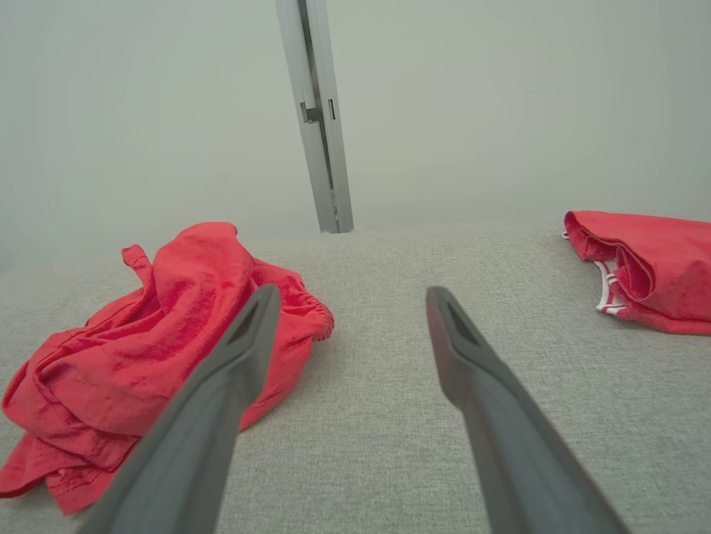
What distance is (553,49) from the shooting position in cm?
60.6

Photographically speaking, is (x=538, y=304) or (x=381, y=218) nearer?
(x=538, y=304)

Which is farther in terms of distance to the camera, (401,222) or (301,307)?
(401,222)

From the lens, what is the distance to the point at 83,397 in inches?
7.92

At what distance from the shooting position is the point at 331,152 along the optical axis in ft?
2.346

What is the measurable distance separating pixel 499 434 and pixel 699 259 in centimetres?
28.2

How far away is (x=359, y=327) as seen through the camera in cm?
29.5

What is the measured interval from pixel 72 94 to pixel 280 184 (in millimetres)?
451

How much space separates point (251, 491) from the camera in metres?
0.196

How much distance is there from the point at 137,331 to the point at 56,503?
0.107 m

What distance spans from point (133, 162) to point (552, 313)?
2.687 feet

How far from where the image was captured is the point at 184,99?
2.237 ft

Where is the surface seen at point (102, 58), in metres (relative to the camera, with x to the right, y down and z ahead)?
(-0.479, -0.395, 0.655)

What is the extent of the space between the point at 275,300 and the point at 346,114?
64.4 centimetres

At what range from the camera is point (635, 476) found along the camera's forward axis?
18.4 centimetres

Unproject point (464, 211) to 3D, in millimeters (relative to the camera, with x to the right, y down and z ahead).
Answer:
(219, -112, 752)

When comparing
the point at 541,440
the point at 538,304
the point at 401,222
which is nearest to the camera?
the point at 541,440

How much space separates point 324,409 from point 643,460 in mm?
174

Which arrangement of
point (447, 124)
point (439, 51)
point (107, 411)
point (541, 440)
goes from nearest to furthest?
point (541, 440)
point (107, 411)
point (439, 51)
point (447, 124)

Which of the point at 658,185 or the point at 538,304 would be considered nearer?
the point at 538,304

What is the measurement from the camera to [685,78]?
0.613 metres

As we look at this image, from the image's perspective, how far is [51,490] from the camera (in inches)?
7.39

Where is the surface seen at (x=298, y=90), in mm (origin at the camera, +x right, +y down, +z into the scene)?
(-105, -323, 664)
